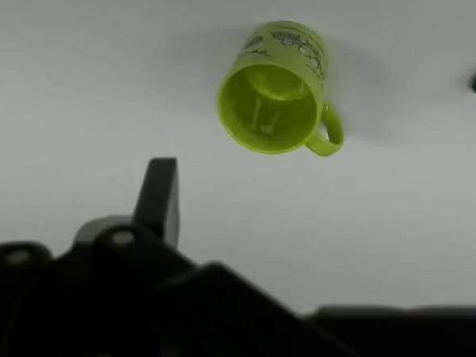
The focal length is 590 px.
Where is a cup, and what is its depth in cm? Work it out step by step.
Pixel: (275, 108)
Edge pixels: (280, 22), (280, 153)
Apparent size = 153 − 22 = 131 px
True size ≈ 11.9 cm
Depth = focal length × true size ÷ apparent size = 590 × 11.9 ÷ 131 = 53.6 cm
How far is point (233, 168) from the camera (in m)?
0.647
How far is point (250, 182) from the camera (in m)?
0.652
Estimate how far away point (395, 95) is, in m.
0.562
